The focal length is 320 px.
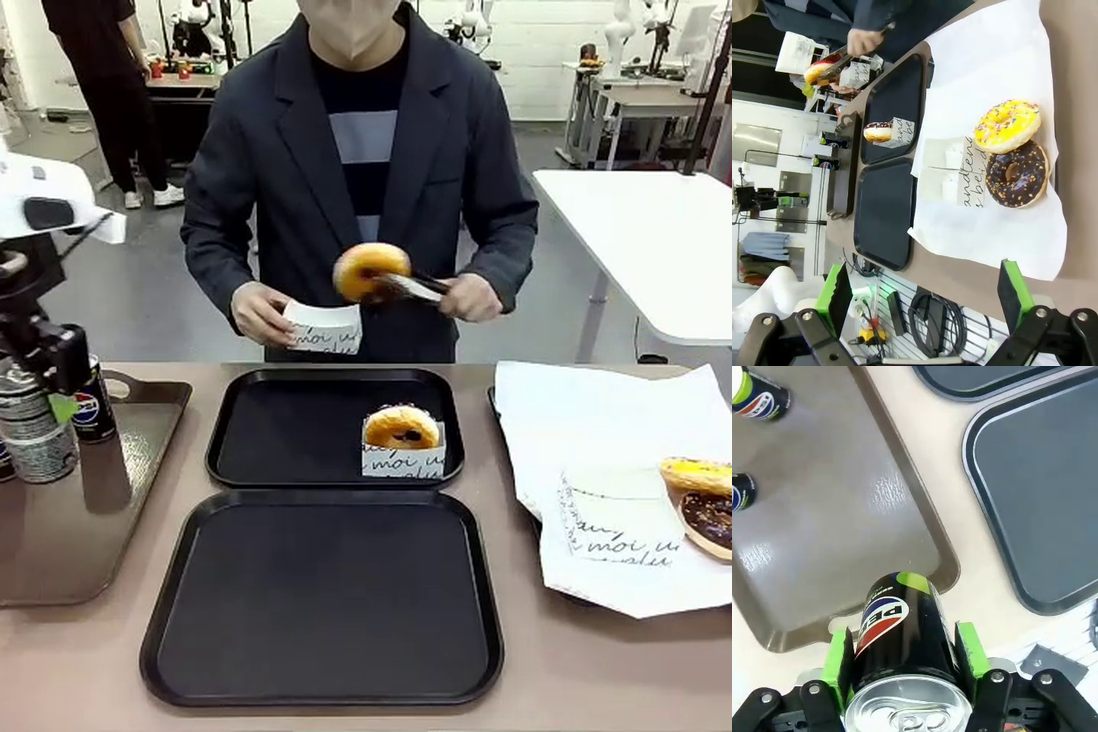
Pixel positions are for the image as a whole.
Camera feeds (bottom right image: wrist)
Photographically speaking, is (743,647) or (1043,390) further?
(743,647)

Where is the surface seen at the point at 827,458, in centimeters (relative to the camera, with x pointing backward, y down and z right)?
(-34.8, -10.4, -10.0)

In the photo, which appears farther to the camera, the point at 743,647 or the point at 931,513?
the point at 743,647

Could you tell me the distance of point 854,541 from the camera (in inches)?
14.65

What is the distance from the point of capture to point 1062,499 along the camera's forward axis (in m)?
0.35

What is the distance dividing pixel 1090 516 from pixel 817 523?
336 millimetres

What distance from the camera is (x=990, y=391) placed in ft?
1.07

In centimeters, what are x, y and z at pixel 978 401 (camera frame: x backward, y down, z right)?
(-32.9, -16.5, 7.4)

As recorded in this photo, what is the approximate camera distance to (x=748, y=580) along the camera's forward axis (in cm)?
39.2

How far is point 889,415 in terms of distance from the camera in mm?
337

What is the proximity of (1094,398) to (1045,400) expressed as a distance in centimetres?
6.9

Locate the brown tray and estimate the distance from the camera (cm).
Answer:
(863, 508), 36.2 cm

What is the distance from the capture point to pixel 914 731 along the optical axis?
0.11m

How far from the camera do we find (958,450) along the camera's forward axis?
1.133 feet

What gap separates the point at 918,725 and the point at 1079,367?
15.99 inches

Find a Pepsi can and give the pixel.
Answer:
(902, 622)

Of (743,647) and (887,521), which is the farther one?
(743,647)

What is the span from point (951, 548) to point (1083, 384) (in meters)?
0.26

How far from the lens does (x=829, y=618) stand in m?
0.40
